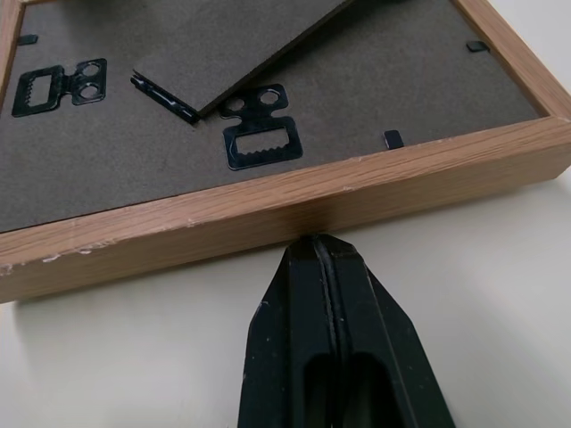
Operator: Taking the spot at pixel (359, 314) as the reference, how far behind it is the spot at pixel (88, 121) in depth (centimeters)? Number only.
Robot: 4.2
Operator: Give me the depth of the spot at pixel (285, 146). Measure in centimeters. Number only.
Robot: 9.5
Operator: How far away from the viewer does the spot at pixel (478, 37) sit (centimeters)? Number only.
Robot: 11.4
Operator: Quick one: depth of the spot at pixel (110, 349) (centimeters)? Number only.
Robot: 9.6
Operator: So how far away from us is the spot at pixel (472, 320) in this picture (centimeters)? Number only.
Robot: 9.5
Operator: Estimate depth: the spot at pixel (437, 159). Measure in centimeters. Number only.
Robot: 8.6
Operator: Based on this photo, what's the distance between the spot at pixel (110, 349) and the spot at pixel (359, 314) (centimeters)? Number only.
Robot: 7.2
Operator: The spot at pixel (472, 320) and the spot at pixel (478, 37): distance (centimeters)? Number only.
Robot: 9.0
